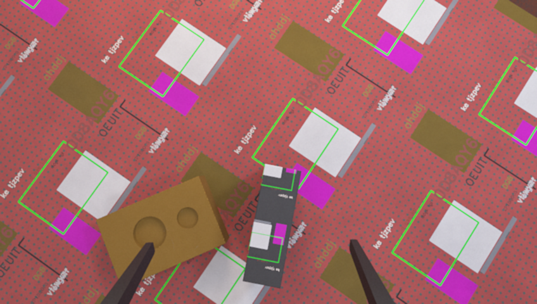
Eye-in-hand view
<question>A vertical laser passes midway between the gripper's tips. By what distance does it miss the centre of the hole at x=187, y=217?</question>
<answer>0.093 m</answer>
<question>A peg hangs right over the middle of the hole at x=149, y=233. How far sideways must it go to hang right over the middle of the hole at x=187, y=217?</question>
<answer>0.050 m</answer>
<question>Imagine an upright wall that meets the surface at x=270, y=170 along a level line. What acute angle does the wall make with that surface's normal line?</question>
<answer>0°</answer>
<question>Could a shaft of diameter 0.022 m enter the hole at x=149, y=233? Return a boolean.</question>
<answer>True</answer>
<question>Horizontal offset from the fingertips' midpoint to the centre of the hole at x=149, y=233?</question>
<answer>0.142 m</answer>
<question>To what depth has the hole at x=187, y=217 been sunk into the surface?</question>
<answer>0.005 m</answer>
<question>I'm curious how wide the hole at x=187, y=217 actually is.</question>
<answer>0.027 m</answer>
